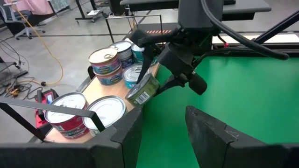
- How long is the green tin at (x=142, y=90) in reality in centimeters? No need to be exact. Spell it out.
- eight centimetres
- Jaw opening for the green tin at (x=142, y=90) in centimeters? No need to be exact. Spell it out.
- five centimetres
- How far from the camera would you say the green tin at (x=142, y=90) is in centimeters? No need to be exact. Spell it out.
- thirty-two centimetres
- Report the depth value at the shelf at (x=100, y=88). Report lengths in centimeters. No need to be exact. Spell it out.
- forty-five centimetres
